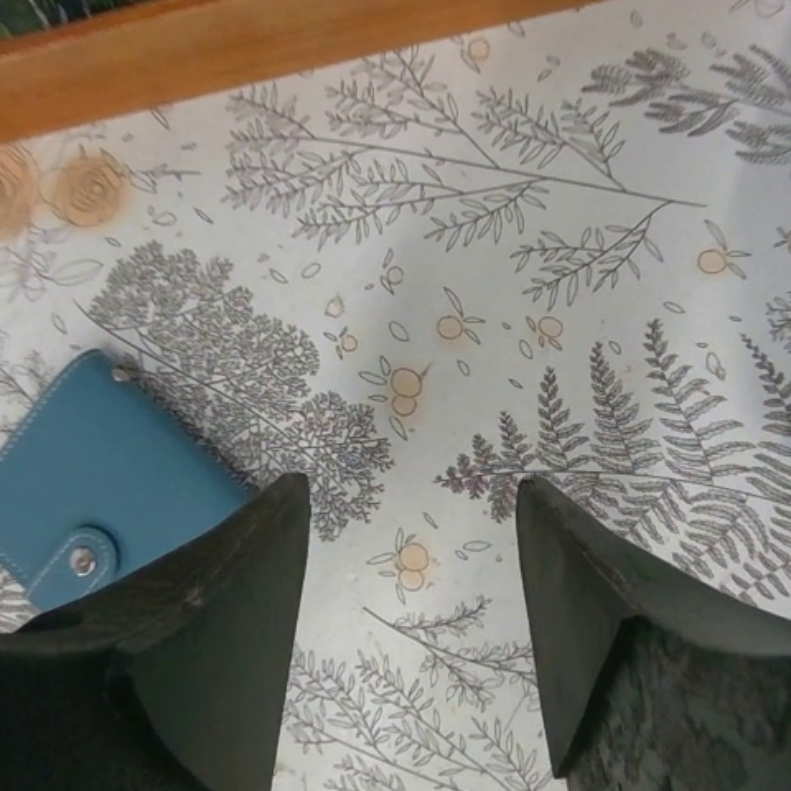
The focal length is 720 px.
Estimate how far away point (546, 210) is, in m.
0.239
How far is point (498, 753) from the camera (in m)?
0.239
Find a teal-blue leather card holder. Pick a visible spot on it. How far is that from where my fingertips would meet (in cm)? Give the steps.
Where the fingertips would meet: pixel (411, 491), depth ≈ 14.9 cm
Teal-blue leather card holder: pixel (101, 490), depth ≈ 24.3 cm
Forward = object depth - fingertip depth = 24.3 - 14.9 = 9.4 cm
Right of the fingertips ≈ -10.7 cm
Down from the fingertips ≈ 1.1 cm
Total distance = sqrt(forward^2 + right^2 + down^2) = sqrt(9.4^2 + (-10.7)^2 + 1.1^2) = 14.3 cm
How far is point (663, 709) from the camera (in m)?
0.060
